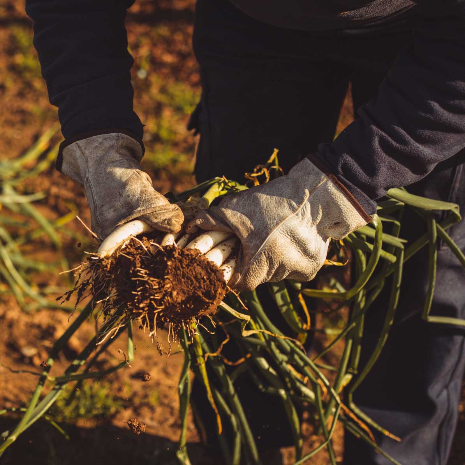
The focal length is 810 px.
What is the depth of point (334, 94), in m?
1.232
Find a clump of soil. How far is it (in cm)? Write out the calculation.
Location: (155, 286)
Opposite edges: (81, 279), (226, 291)
Size in pixels = √((226 - 81)² + (291 - 279)²) = 145 px
True size ≈ 17.4 cm
Depth = focal length × true size / size in pixels = 810 × 17.4 / 145 = 97.2 cm
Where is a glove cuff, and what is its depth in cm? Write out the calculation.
Location: (92, 135)
Opposite edges: (58, 148), (137, 135)
Size in pixels = √((137 - 58)² + (148 - 135)²) = 80 px
True size ≈ 10.7 cm
Depth = focal length × true size / size in pixels = 810 × 10.7 / 80 = 108.3 cm
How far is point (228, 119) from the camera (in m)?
1.231
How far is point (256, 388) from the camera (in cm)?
131.3
